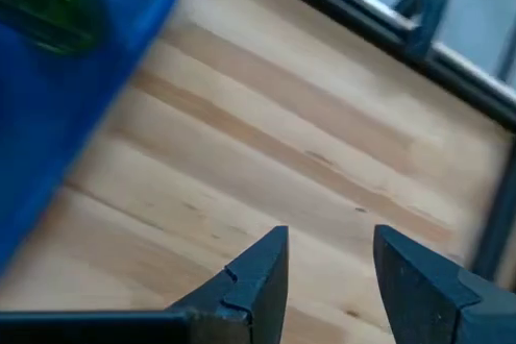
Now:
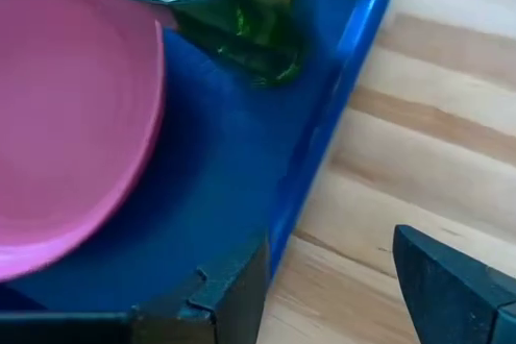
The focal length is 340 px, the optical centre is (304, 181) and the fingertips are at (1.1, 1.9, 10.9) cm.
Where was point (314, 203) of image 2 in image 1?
[88, 163]
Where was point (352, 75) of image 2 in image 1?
[135, 59]
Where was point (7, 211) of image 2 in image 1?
out of view
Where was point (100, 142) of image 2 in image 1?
out of view
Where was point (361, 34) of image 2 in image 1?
[147, 28]
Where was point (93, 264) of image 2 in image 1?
out of view
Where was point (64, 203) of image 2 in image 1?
out of view
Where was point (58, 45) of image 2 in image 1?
out of view
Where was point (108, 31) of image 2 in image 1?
out of view
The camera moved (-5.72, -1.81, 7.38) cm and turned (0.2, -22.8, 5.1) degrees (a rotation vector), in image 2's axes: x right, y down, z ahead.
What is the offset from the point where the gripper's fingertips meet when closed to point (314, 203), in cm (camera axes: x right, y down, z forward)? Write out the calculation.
Match in image 1: (88, 163)
Lens distortion: small
Without the rotation = (88, 163) rotated by (-0.2, 22.8, -5.1) degrees = (246, 178)
Disparity in x = 246 - 314 = -68 px
Pixels from centre = 246 - 304 = -58 px
Depth = (focal length · move right - pixels from centre · move ahead) / disparity = (340 · (-5.72) - (-58) · 7.38) / (-68) = (-1944.8 - (-428.04)) / (-68) = -1516.76 / (-68) = 22.3 cm
Right of the camera = (x - centre x) · depth / focal length = (314 - 304) · 22.3 / 340 = 0.7 cm
Down from the camera = (y - centre y) · depth / focal length = (203 - 181) · 22.3 / 340 = 1.4 cm
From the fingertips = (right, down, depth) - fingertips = (0.7, 1.4, 22.3) - (1.1, 1.9, 10.9) = (-0.4, -0.5, 11.4) cm
Would the fingertips close on that exact spot? no
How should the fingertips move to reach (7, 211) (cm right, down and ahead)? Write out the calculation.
Match in image 1: out of view, so can't triangulate
Depth ≈ 23.8 cm
Right of the camera ≈ -21.1 cm
Down from the camera ≈ 2.1 cm
From the fingertips = (right, down, depth) - fingertips = (-21.1, 2.1, 23.8) - (1.1, 1.9, 10.9) = (-22.2, 0.2, 12.9) cm
Would the fingertips close on that exact spot? no
